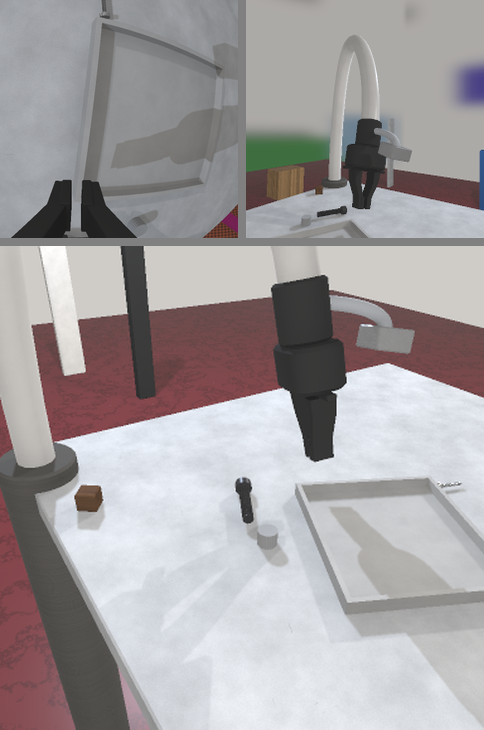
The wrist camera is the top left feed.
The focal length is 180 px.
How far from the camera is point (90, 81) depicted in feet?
0.446

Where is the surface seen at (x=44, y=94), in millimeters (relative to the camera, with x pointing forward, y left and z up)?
(135, 60, 20)

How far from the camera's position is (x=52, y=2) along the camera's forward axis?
127 millimetres

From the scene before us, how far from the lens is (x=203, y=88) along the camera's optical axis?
0.208 metres

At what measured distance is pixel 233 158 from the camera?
274 mm

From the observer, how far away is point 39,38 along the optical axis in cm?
12.7

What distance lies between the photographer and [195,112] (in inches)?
8.12

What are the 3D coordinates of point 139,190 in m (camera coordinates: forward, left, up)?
(0.181, -0.025, -0.075)

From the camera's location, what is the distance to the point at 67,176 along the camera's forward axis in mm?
152

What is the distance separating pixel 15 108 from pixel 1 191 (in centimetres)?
8.0

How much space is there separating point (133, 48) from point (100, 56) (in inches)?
1.38

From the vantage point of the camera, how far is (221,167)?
0.258 metres

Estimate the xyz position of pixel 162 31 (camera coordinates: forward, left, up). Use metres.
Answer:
(0.177, -0.051, 0.094)

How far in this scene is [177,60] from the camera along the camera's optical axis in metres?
0.186
